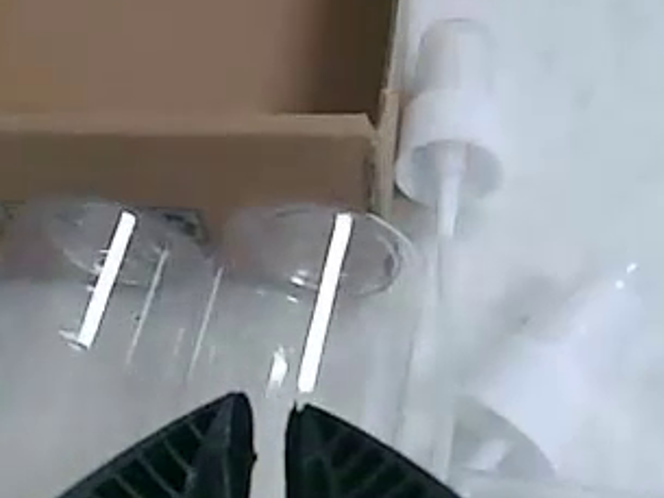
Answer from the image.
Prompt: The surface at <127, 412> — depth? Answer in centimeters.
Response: About 20 cm.

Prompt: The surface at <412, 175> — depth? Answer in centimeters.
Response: About 24 cm from the camera.

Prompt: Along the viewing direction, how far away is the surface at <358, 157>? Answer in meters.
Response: It's about 0.19 m away.

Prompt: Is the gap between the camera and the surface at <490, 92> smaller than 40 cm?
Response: Yes

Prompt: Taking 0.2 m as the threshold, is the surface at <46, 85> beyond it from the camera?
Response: Yes

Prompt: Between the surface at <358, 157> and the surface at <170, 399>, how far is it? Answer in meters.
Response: Around 0.06 m.

